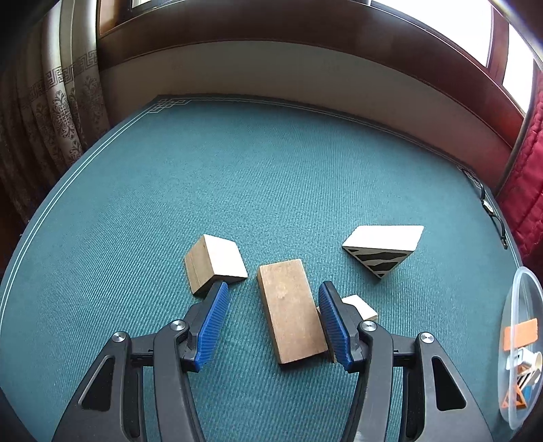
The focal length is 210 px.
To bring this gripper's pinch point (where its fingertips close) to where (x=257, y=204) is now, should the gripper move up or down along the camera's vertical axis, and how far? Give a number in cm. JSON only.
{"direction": "up", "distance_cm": 5.6}

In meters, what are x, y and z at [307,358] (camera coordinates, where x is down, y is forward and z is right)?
(0.076, 0.105, 0.021)

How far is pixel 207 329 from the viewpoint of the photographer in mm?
79

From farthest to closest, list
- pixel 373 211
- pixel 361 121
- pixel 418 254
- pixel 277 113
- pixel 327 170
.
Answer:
pixel 361 121 → pixel 277 113 → pixel 327 170 → pixel 373 211 → pixel 418 254

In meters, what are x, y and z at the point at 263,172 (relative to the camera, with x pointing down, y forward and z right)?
(-0.056, 0.200, -0.008)

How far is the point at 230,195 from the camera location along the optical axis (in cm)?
17.8

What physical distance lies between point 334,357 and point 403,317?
0.062m

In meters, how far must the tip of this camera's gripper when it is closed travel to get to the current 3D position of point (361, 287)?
0.065

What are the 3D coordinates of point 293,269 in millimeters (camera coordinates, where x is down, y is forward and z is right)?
(24, 125, 13)

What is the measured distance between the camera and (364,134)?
0.282m

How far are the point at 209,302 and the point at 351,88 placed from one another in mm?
397

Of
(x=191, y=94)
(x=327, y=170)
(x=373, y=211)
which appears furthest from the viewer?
(x=191, y=94)

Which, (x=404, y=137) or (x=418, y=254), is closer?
(x=418, y=254)

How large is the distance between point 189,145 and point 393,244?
0.235 m

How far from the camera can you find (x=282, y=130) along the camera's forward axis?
0.846ft

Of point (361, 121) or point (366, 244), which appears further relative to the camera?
point (361, 121)

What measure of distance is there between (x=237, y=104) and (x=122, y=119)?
36.9 centimetres

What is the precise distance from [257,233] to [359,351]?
0.111 meters

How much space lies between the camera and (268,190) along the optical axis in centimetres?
18.5

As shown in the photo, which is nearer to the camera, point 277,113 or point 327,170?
point 327,170

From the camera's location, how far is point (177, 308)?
117 millimetres

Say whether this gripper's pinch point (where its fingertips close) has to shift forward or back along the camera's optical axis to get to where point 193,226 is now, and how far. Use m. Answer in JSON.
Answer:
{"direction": "forward", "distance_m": 0.025}

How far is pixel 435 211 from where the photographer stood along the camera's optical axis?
0.634ft

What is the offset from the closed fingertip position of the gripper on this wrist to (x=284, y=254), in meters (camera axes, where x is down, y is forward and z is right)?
(-0.017, 0.017, 0.009)

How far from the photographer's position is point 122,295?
11.5 centimetres

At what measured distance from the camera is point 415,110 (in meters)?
0.286

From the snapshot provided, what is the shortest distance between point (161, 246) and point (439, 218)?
28.8 centimetres
